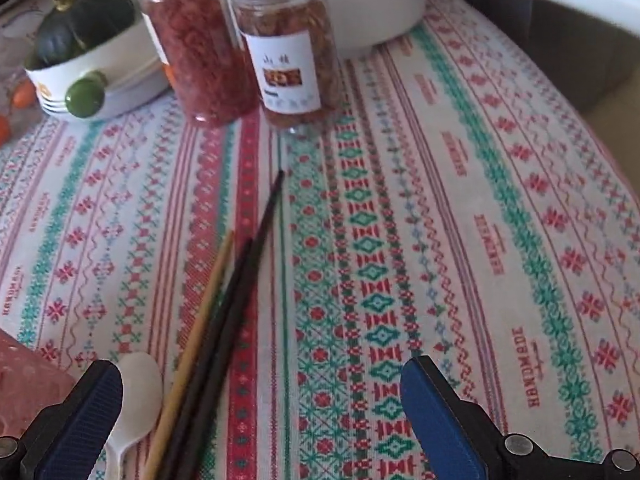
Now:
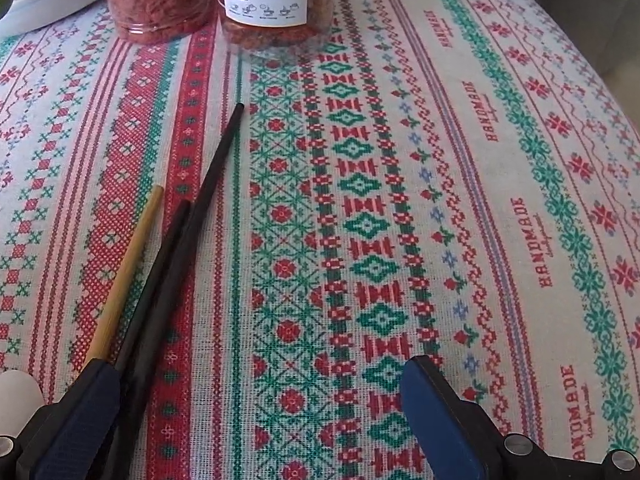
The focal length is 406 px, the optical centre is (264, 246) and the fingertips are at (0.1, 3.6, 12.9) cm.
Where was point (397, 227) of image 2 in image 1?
[389, 245]
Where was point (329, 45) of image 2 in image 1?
[342, 117]
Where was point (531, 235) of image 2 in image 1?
[488, 240]
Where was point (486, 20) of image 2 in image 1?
[466, 73]
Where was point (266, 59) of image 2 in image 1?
[297, 134]
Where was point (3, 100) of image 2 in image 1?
[104, 172]
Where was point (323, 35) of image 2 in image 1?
[336, 110]
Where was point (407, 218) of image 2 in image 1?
[396, 237]
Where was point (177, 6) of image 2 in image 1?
[229, 98]
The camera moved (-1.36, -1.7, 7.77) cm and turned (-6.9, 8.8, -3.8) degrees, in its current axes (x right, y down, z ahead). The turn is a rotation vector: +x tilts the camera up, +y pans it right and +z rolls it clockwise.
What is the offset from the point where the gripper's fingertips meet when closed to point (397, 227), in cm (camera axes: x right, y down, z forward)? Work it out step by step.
Same point in image 1: (389, 245)
Lens distortion: small
With the camera's turn undone = (389, 245) rotated by (6.9, -8.8, 3.8) degrees = (325, 203)
Shift in x = 325 − 397 = -72 px
Pixels from centre = 325 − 264 = 61 px
Depth = (focal length × move right − pixels from centre × move ahead) / shift = (406 × (-1.36) − 61 × 7.77) / (-72) = (-552.16 − 473.97) / (-72) = -1026.13 / (-72) = 14.3 cm
Right of the camera ≈ 4.9 cm
Down from the camera ≈ -0.7 cm
From the fingertips = (right, down, depth) − fingertips = (4.9, -0.7, 14.3) − (0.1, 3.6, 12.9) = (4.8, -4.3, 1.4) cm
Between the fingers? no
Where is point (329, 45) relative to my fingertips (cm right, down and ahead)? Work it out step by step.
Same point in image 1: (342, 117)
Lens distortion: noticeable, but triangulation still works here
With the camera's turn undone = (342, 117) rotated by (6.9, -8.8, 3.8) degrees = (291, 68)
Shift in x = 291 − 329 = -38 px
Pixels from centre = 291 − 264 = 27 px
Depth = (focal length × move right − pixels from centre × move ahead) / shift = (406 × (-1.36) − 27 × 7.77) / (-38) = (-552.16 − 209.79) / (-38) = -761.95 / (-38) = 20.1 cm
Right of the camera ≈ 3.5 cm
Down from the camera ≈ -11.1 cm
From the fingertips = (right, down, depth) − fingertips = (3.5, -11.1, 20.1) − (0.1, 3.6, 12.9) = (3.4, -14.7, 7.2) cm
Between the fingers? no
